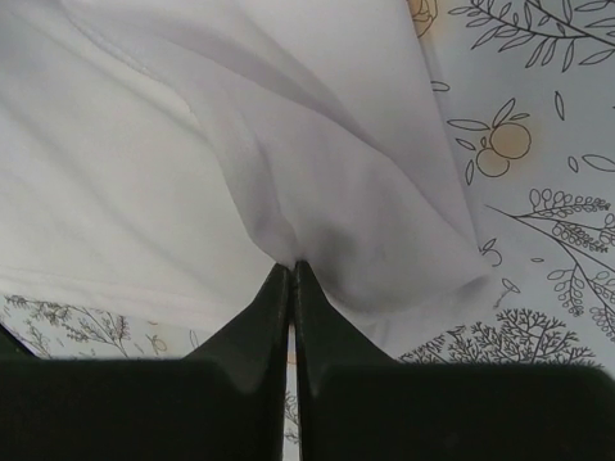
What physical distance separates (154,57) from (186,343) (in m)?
0.129

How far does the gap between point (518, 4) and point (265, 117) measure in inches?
2.96

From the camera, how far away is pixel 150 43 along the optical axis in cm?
15.4

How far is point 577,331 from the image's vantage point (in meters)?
0.151

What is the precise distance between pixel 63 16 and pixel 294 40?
85 millimetres

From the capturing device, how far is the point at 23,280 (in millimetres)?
254

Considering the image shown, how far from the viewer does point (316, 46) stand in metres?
0.134

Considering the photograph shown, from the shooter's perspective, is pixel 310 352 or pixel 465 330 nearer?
pixel 310 352

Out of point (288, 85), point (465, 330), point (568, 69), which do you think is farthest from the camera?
point (465, 330)

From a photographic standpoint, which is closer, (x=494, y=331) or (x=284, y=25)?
(x=284, y=25)

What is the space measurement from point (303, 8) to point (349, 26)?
0.013m

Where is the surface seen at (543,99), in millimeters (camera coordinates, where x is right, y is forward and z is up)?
(57, 122, 32)

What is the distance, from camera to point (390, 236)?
6.17 inches

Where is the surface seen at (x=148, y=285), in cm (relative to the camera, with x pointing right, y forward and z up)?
(-7.0, 22.0, -2.4)

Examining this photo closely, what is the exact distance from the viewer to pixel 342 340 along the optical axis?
0.291ft

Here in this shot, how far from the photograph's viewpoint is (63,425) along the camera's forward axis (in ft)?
0.103

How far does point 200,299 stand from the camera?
0.212m

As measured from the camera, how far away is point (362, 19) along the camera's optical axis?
0.126 metres

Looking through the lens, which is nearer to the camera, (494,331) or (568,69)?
(568,69)

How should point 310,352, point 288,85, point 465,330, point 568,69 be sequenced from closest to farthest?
point 310,352, point 568,69, point 288,85, point 465,330

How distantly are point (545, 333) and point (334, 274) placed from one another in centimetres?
6.7

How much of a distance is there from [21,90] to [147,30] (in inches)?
2.79

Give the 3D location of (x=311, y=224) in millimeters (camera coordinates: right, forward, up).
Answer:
(1, 162, 2)
